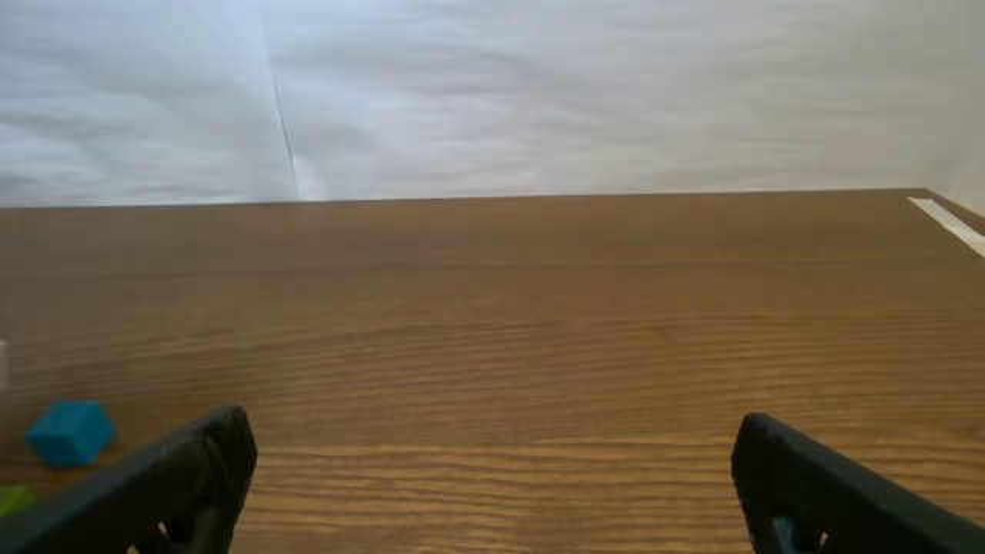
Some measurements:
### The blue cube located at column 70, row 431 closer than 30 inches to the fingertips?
Yes.

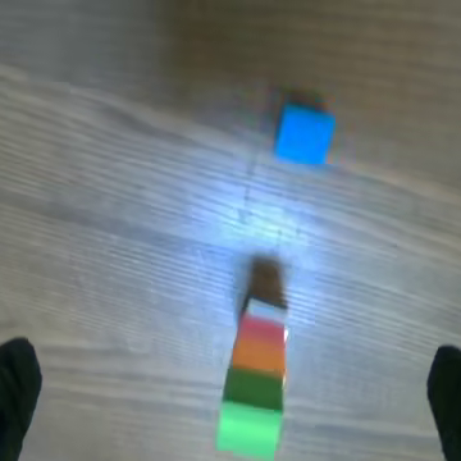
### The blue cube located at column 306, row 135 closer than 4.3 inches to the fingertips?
No.

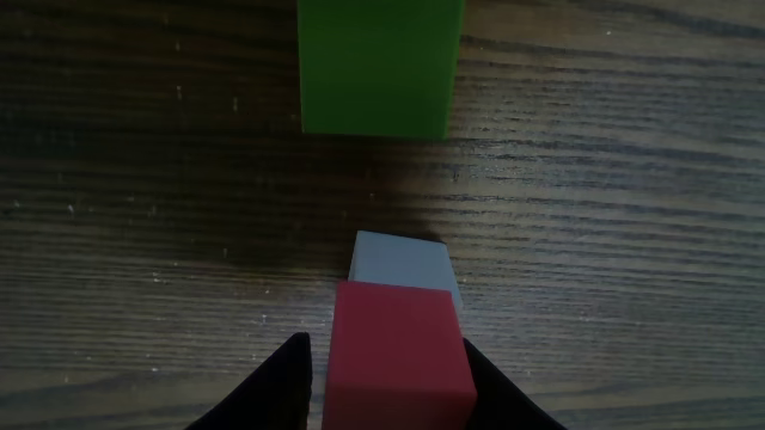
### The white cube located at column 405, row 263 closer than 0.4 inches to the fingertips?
No.

